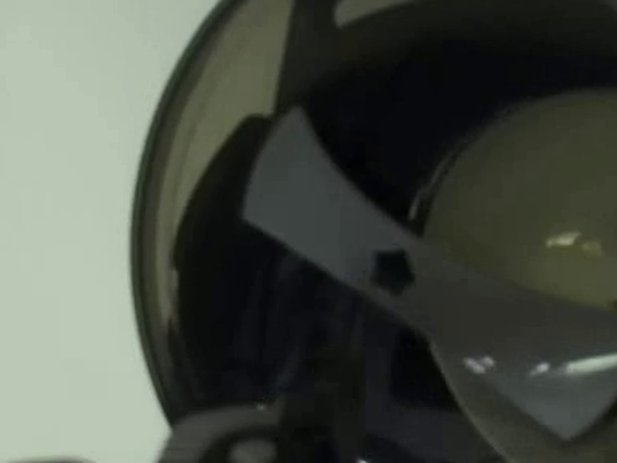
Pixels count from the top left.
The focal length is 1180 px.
**Roughly how far is the surface at column 100, row 450 from the surface at column 119, row 316 in the actual scene?
A. 0.04 m B. 0.15 m C. 0.08 m D. 0.30 m**
A

**Roughly how far is the surface at column 20, row 300 from the surface at column 327, row 268 in the actual scene?
A. 0.04 m B. 0.16 m C. 0.10 m D. 0.07 m**
B

**Roughly how far is the surface at column 104, row 116 from the surface at column 72, row 422 in the actual scene?
A. 0.09 m B. 0.18 m**
A

**camera to the surface at column 20, row 300 distance pls
A. 0.18 m B. 0.33 m C. 1.01 m D. 0.57 m**
B

**What's the depth to the surface at column 119, row 316?
A. 0.18 m B. 0.31 m**
B

**How far is the surface at column 327, row 268 from me, looking through this camera?
A. 0.19 m B. 0.32 m**
A

**How much distance separates the camera from the surface at column 72, row 422?
A. 0.33 m B. 0.20 m**
A

**What depth does the camera see the surface at column 104, row 116 at?
A. 0.30 m B. 0.48 m**
A

